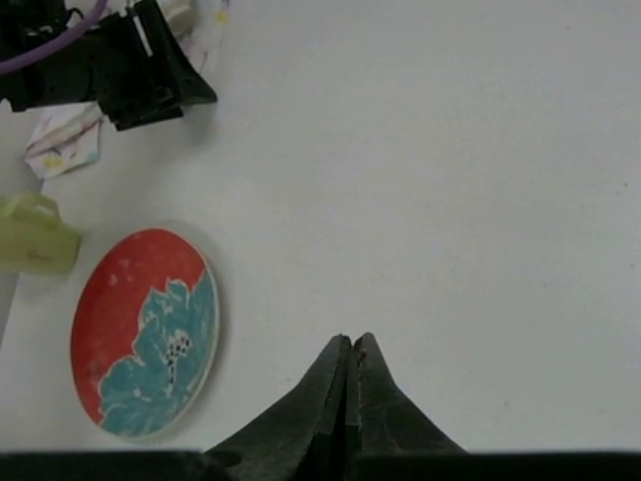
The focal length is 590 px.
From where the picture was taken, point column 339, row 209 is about 527 millimetres away.
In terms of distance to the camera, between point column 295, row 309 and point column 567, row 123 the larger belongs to point column 295, row 309.
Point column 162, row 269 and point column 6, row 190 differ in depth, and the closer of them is point column 162, row 269.
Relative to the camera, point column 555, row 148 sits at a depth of 430 millimetres.
